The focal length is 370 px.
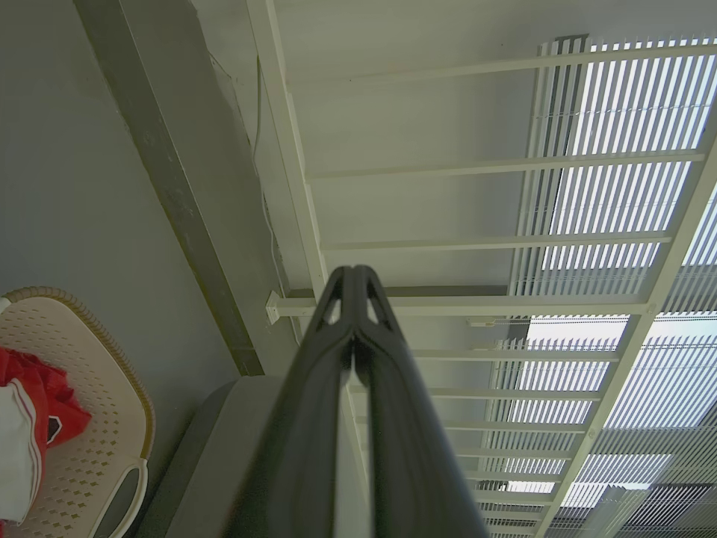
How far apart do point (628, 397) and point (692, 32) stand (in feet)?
3.832

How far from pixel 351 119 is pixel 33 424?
874 millimetres

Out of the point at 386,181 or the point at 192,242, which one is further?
the point at 386,181

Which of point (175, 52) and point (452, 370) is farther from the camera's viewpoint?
point (452, 370)

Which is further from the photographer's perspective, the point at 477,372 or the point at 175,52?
the point at 477,372

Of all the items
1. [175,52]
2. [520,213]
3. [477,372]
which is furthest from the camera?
[477,372]

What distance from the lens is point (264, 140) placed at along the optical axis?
935 mm

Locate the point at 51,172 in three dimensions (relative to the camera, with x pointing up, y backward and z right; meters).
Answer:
(0.132, -0.466, -0.422)

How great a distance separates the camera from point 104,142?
0.558 m

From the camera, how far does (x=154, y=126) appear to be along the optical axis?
0.601 metres

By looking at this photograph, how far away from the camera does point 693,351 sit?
120.5 cm

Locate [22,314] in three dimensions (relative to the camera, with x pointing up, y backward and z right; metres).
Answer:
(-0.047, -0.348, -0.346)

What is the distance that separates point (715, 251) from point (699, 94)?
19.96 inches

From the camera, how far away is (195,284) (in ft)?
2.639

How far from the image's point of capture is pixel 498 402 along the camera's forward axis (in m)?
1.278

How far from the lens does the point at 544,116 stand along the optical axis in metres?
0.808

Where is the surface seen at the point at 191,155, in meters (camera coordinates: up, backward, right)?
(0.219, -0.676, -0.320)

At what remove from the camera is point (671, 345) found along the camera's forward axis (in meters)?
1.196

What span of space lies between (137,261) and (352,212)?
635 millimetres

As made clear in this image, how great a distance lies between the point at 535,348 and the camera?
115.8 cm

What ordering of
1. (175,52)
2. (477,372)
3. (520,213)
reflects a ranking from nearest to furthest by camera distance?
(175,52), (520,213), (477,372)

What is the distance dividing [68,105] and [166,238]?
28.3 centimetres

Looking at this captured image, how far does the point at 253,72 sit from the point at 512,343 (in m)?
1.050
